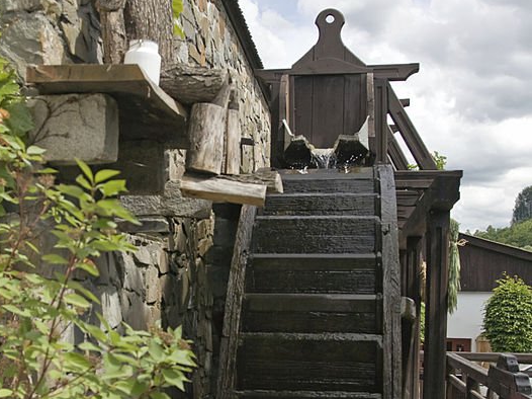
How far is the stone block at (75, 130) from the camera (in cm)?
243.4
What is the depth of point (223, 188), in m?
2.701
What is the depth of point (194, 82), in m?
2.547
